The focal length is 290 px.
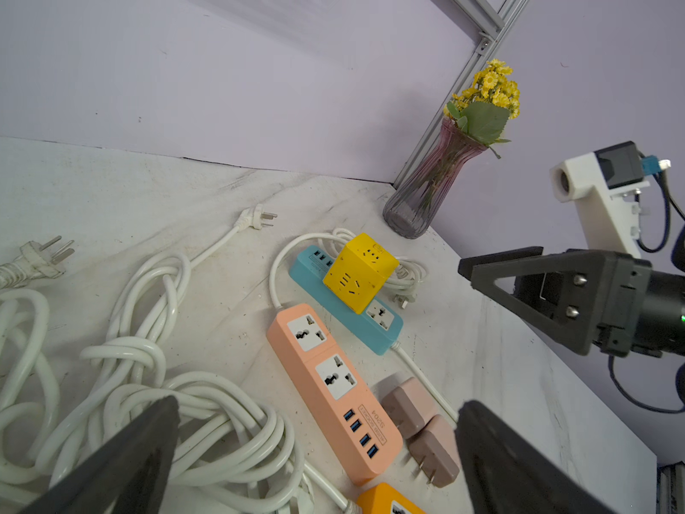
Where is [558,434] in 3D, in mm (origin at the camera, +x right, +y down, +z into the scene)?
(299, 231, 427)

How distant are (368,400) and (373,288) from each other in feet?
0.366

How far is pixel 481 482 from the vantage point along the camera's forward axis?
0.295 ft

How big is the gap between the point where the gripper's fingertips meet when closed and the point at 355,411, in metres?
0.187

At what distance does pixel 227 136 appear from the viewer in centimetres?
46.6

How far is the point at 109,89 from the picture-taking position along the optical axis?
33.9 cm

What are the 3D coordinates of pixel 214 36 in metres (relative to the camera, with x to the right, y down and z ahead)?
(-0.171, -0.275, 0.368)

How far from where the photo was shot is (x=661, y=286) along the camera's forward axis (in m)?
0.224

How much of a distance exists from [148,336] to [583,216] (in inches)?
14.83

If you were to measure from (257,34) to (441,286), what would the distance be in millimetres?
495

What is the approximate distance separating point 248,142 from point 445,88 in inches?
19.48

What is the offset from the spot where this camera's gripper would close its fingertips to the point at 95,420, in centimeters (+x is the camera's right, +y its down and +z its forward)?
(-13.6, 3.9, 6.1)

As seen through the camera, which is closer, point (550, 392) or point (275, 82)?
point (275, 82)

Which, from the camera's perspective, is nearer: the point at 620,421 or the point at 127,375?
the point at 127,375

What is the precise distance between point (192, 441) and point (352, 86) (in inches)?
22.12

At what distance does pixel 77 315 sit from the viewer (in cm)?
22.9

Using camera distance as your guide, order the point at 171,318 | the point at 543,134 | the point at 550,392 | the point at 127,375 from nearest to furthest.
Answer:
the point at 127,375 < the point at 171,318 < the point at 550,392 < the point at 543,134

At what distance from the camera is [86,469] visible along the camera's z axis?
0.201ft

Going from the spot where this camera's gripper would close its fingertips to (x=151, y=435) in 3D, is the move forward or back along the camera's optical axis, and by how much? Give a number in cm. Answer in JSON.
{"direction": "back", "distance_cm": 1.9}

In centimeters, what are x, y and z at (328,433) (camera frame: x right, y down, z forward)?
(-1.3, 14.8, 26.0)

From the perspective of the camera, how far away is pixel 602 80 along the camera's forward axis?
549 millimetres

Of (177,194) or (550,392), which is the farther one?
(550,392)

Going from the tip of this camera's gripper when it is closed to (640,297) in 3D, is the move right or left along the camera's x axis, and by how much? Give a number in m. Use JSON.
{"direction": "right", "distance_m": 0.209}

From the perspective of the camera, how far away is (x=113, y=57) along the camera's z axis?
0.322m

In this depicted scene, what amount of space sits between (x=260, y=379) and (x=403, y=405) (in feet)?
0.482

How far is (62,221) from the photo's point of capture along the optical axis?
27.9 cm

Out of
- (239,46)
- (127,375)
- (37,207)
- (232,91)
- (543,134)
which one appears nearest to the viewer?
(127,375)
